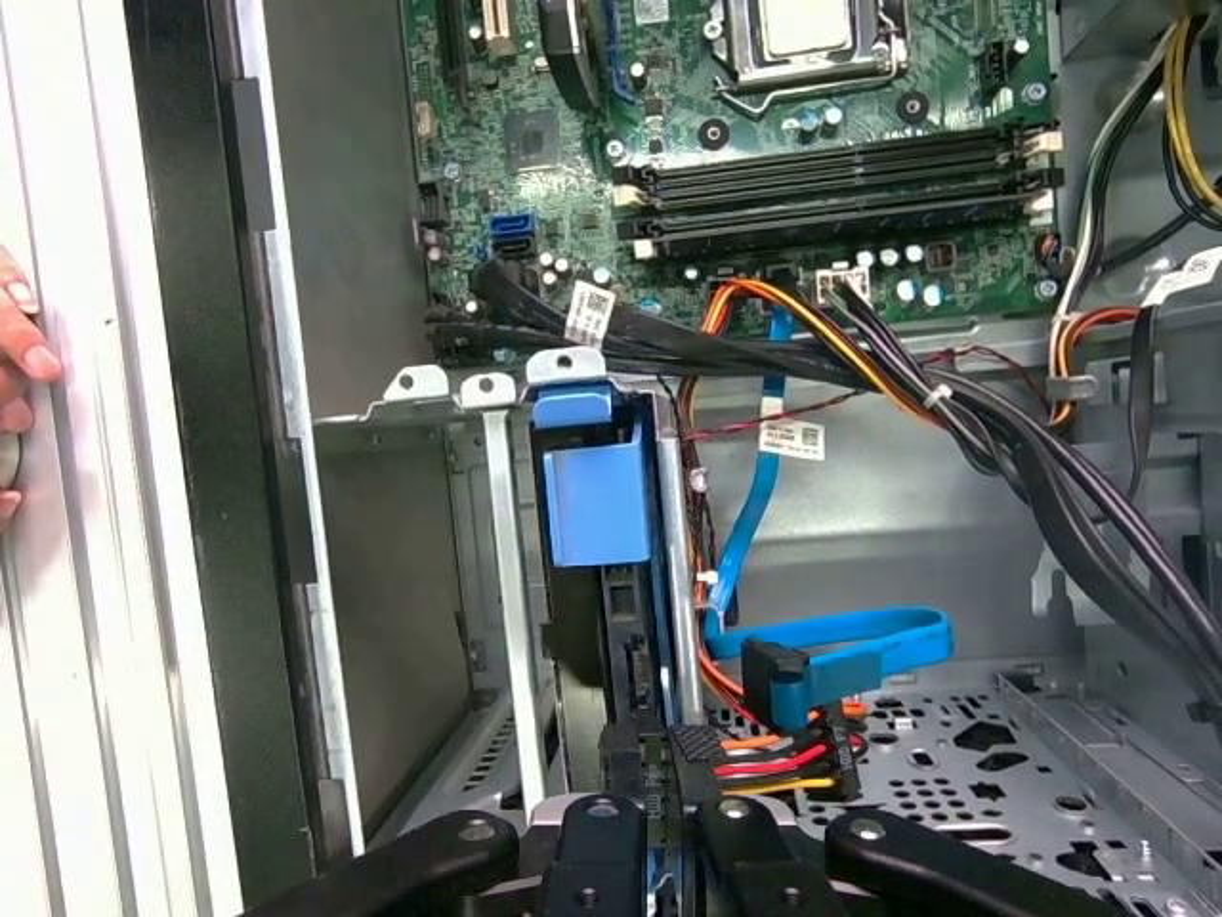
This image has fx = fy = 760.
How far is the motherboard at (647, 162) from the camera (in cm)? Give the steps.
Actual size: about 24.2 cm
Opposite edges: (419, 162), (1056, 162)
Apparent size = 1056 - 419 = 637 px
Distance = focal length * actual size / apparent size = 760 * 24.2 / 637 = 28.9 cm
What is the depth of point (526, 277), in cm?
29.4
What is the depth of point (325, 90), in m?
0.232
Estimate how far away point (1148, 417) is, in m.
0.220
